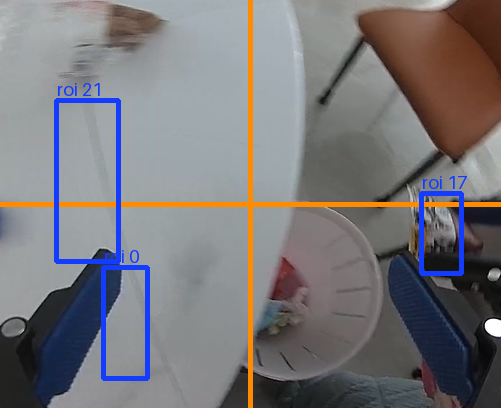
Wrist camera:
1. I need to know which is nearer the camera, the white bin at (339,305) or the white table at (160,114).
The white table.
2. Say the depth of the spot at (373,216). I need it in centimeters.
Around 108.5 centimetres.
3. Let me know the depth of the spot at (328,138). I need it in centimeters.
Around 114.6 centimetres.
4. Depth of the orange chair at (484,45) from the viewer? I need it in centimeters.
Around 77.6 centimetres.
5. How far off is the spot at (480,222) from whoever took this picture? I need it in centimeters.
Around 19.6 centimetres.
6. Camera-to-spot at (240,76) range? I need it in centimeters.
Around 28.3 centimetres.
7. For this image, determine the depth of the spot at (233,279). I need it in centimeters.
Around 23.4 centimetres.
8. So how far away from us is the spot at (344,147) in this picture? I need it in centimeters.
Around 114.6 centimetres.
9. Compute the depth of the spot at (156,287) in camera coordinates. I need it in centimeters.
Around 22.6 centimetres.
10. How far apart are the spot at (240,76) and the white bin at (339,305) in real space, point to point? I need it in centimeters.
Around 42.7 centimetres.
